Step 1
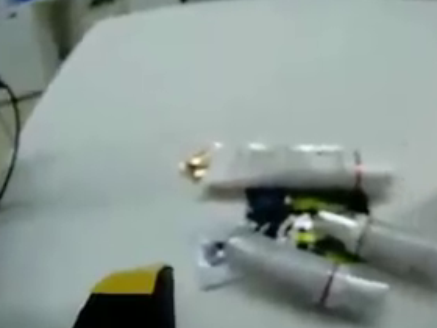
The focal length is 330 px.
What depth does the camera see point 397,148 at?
349mm.

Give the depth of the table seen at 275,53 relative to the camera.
613mm.

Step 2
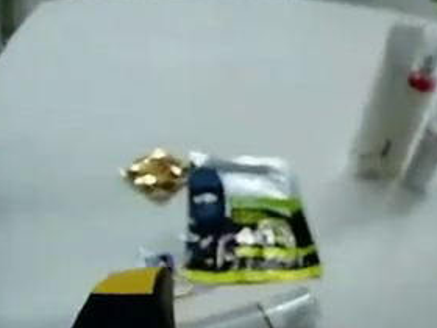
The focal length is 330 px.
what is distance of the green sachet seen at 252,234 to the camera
297mm.

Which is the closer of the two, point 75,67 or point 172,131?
Point 172,131.

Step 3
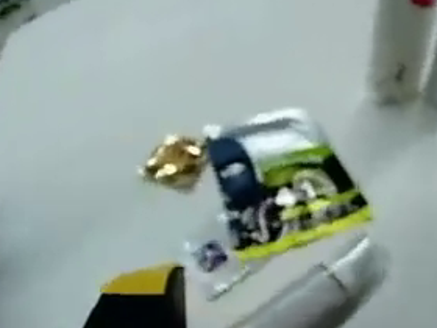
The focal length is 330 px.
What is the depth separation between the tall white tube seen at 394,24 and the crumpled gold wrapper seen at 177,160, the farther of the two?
78mm.

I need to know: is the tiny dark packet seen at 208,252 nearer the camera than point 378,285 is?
No.

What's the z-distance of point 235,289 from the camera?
237mm.

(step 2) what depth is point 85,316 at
88mm.

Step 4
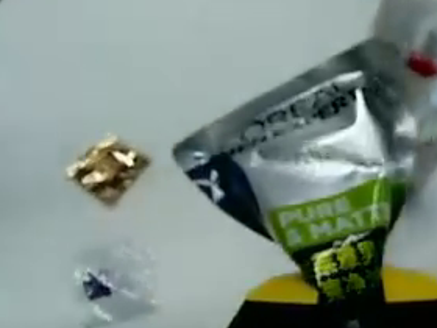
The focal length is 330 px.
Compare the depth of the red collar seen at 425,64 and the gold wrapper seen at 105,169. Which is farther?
The gold wrapper.

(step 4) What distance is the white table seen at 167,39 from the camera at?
476mm.

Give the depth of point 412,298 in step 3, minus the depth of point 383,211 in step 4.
95mm.

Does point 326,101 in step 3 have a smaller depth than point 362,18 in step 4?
Yes.

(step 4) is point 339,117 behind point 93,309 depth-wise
No.

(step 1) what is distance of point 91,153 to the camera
417mm.

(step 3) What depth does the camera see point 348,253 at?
208mm.

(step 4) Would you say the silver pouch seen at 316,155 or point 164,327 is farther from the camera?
Point 164,327.

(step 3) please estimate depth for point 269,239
256mm.

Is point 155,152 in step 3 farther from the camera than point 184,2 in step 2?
No.

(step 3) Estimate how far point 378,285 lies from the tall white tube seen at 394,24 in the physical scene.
236mm.

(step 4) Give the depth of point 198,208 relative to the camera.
284mm.

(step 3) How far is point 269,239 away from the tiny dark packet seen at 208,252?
50mm.

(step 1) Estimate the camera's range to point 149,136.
431mm.

